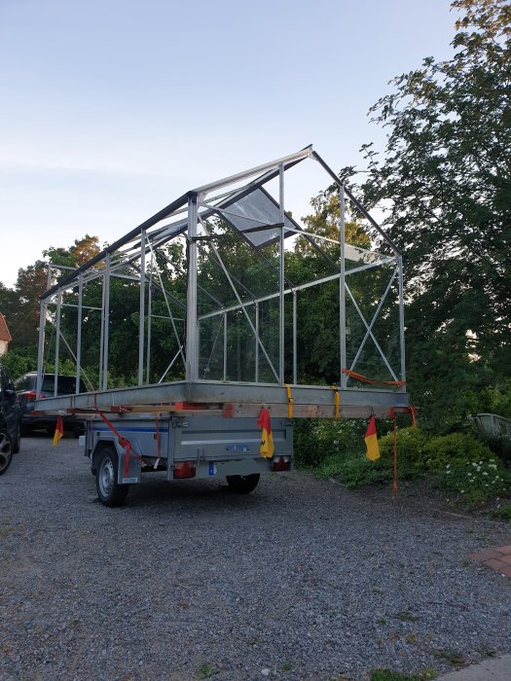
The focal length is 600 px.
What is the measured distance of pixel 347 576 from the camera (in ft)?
15.2

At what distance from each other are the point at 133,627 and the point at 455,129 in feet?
26.1

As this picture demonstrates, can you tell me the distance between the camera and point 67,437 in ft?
54.7

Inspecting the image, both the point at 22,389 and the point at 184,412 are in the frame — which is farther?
the point at 22,389

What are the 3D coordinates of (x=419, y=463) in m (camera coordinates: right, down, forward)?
(2.51, 1.89, 9.16)

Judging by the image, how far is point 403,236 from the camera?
9336mm

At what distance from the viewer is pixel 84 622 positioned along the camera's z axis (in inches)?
146

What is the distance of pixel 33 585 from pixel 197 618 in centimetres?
141

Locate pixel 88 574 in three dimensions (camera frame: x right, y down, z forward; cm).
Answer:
(-130, 182, 465)

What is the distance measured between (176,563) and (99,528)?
1.58 meters

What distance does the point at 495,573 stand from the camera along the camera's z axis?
484 cm

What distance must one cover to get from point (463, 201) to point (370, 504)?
14.2ft

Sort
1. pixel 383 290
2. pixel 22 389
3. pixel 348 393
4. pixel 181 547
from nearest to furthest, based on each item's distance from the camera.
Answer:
1. pixel 181 547
2. pixel 348 393
3. pixel 383 290
4. pixel 22 389

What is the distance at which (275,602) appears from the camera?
4055 millimetres

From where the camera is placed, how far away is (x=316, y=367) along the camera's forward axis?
1226cm

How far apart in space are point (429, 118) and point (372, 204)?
61.0 inches

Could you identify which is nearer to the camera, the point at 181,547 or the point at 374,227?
the point at 181,547

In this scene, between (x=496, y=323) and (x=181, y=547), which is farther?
(x=496, y=323)

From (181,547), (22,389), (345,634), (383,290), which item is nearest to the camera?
(345,634)

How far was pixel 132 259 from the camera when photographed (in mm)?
8648

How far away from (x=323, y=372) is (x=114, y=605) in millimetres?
8623

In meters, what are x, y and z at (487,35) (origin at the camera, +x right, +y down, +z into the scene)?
(3.58, -4.71, 9.23)

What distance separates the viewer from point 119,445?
24.3ft
